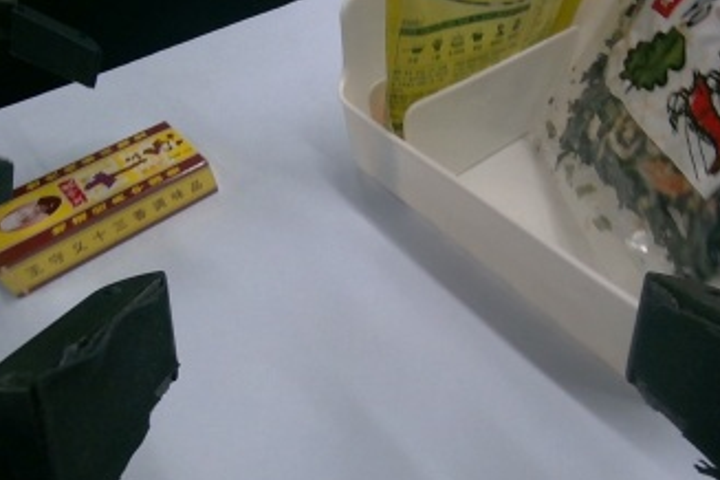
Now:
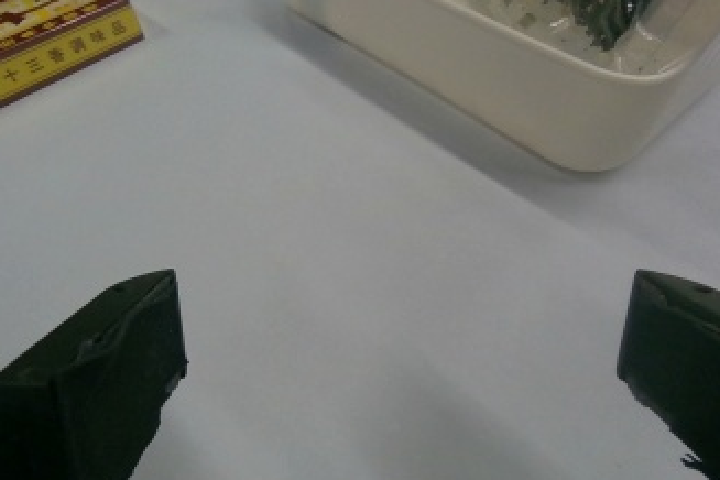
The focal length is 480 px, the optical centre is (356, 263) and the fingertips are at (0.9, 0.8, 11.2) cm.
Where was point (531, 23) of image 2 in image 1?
[605, 227]
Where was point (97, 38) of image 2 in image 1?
[177, 196]
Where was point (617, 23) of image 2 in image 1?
[702, 266]
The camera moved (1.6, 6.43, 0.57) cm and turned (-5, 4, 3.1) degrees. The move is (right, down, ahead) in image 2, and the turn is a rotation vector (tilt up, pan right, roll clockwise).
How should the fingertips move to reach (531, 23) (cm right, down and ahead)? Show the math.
In image 1: (605, 227)
Lens distortion: small
Without the rotation = (605, 227) rotated by (5, -4, -3.1) degrees = (563, 174)
Parallax in y = 174 - 23 = 151 px
Pixels from centre = 174 - 263 = -89 px
Depth = (focal length · move down - pixels from centre · move ahead) / parallax = (480 · 6.43 - (-89) · 0.57) / 151 = (3086.4 - (-50.73)) / 151 = 3137.13 / 151 = 20.8 cm
Right of the camera ≈ 7.7 cm
Down from the camera ≈ -10.5 cm
Offset = (right, down, depth) - fingertips = (7.7, -10.5, 20.8) - (0.9, 0.8, 11.2) = (6.8, -11.3, 9.6) cm
Between the fingers? no
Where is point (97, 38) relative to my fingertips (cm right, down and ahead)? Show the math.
In image 1: (177, 196)
Lens distortion: small
Without the rotation = (177, 196) rotated by (5, -4, -3.1) degrees = (130, 161)
Parallax in y = 161 - 38 = 123 px
Pixels from centre = 161 - 263 = -102 px
Depth = (focal length · move down - pixels from centre · move ahead) / parallax = (480 · 6.43 - (-102) · 0.57) / 123 = (3086.4 - (-58.14)) / 123 = 3144.54 / 123 = 25.6 cm
Right of the camera ≈ -14.0 cm
Down from the camera ≈ -12.1 cm
Offset = (right, down, depth) - fingertips = (-14.0, -12.1, 25.6) - (0.9, 0.8, 11.2) = (-14.9, -12.9, 14.4) cm
Between the fingers? no
